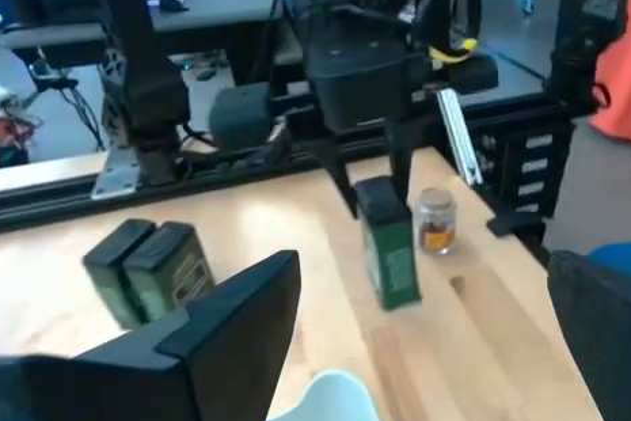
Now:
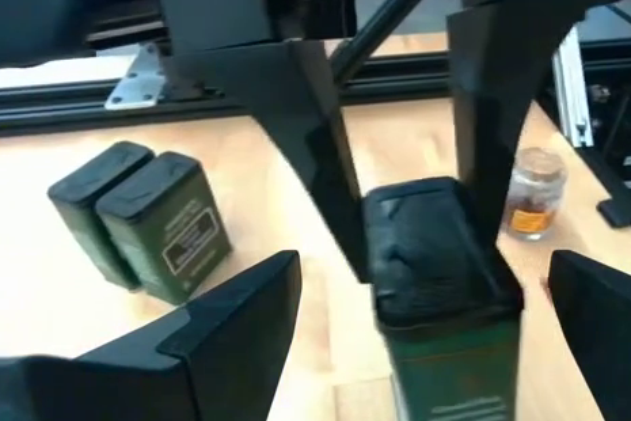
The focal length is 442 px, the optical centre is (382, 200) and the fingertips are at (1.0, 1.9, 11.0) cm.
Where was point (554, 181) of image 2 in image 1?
[447, 208]
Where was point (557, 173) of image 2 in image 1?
[448, 202]
